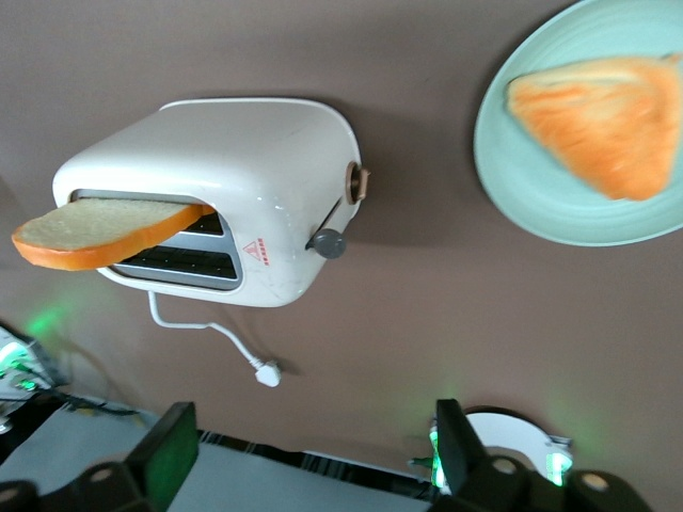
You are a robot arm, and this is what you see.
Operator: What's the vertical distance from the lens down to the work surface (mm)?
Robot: 370 millimeters
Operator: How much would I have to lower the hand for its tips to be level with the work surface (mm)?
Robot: 286 millimeters
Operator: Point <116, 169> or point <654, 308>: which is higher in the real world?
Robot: Point <116, 169>
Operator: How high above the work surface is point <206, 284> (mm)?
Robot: 158 millimeters
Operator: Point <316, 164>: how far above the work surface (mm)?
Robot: 98 millimeters
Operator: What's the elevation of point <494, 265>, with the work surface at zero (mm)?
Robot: 0 millimeters
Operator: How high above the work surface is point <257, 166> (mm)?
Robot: 142 millimeters
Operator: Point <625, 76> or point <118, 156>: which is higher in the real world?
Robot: Point <118, 156>
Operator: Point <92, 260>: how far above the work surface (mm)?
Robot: 229 millimeters
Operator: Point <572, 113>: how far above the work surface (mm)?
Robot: 42 millimeters
